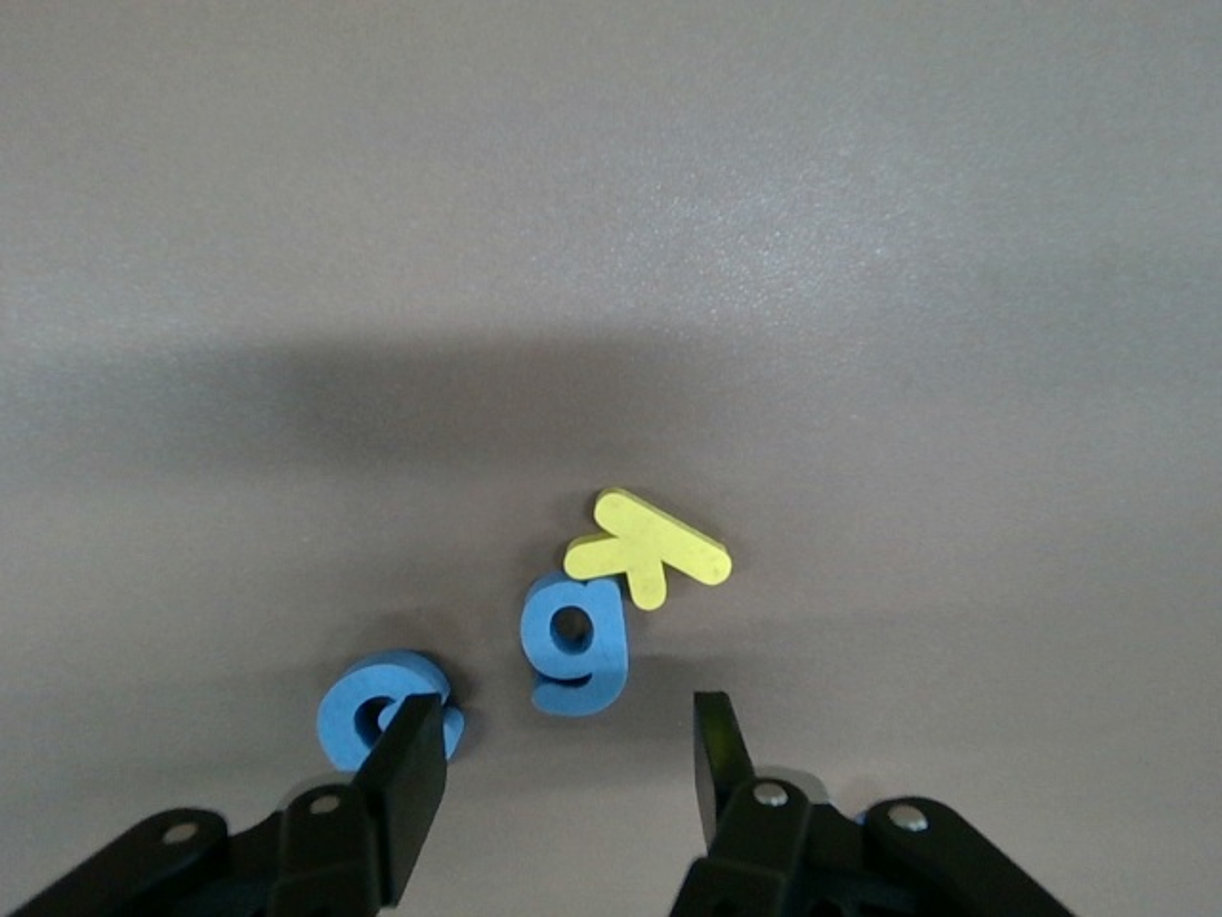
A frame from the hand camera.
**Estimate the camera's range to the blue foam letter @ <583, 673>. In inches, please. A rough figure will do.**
7 in

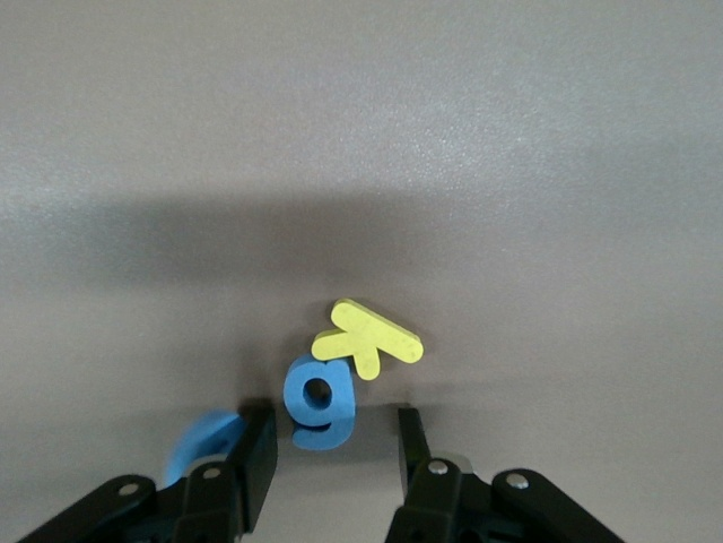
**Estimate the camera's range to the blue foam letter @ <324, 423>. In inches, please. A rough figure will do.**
6 in

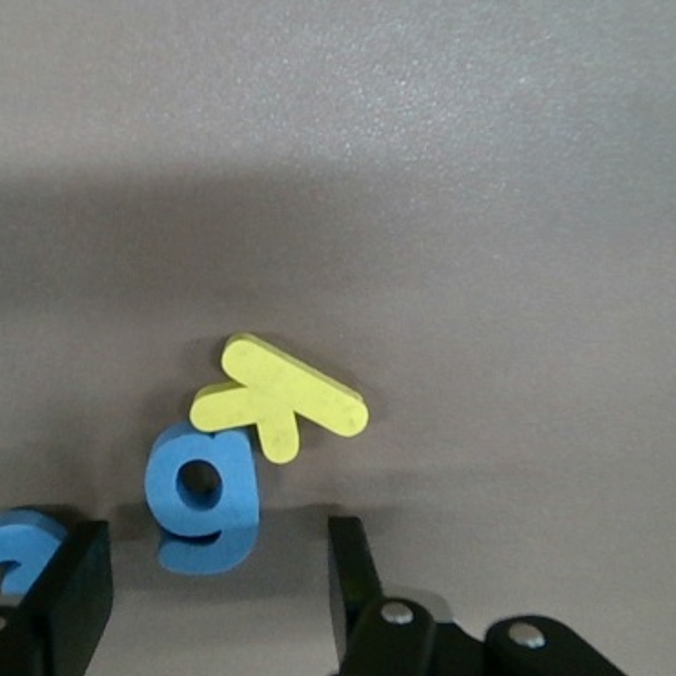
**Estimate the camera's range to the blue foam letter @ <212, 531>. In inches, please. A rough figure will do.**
6 in

